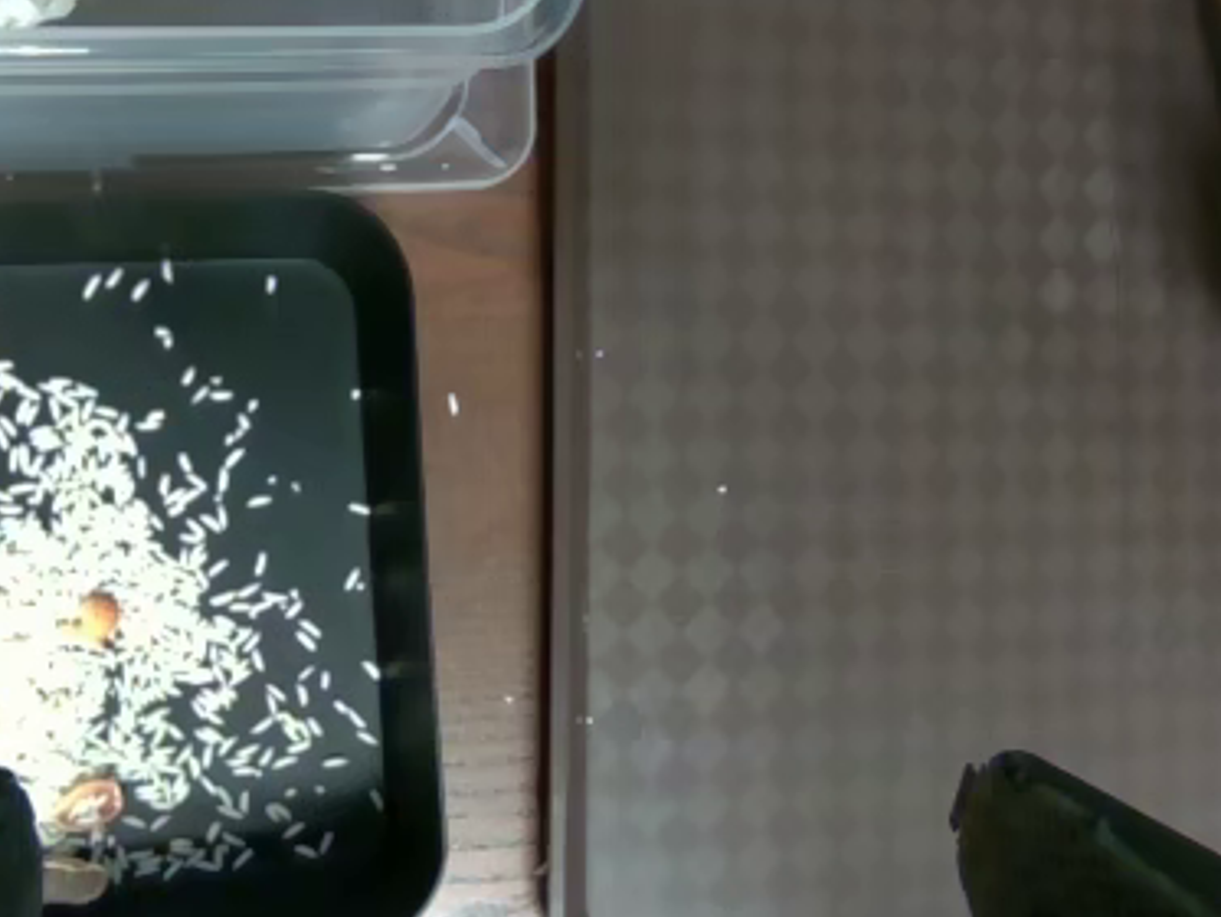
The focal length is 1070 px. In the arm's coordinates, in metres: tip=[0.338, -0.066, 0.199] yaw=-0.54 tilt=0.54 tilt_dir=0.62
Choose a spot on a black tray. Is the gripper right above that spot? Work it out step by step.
Black tray: at (309, 342)
Spot straight below the gripper: (310, 587)
Offset right in the image ≈ -0.002 m
Offset up in the image ≈ 0.068 m
Image right, in the arm's axes = (cos(yaw), sin(yaw)) = (cos(-0.54), sin(-0.54)) = (0.858, -0.514)
Image up, in the arm's axes = (-sin(yaw), cos(yaw)) = (0.514, 0.858)
Move = offset right · image right + offset up · image up = -0.002 · (0.858, -0.514) + 0.068 · (0.514, 0.858) = (0.033, 0.059) m
New position = tip + move = (0.338, -0.066) + (0.033, 0.059) = (0.371, -0.007) m
Length of the move = √(0.033² + 0.059²) = 0.068 m
Lined up (within 0.02 m)? 0.068 ≥ 0.02, so no
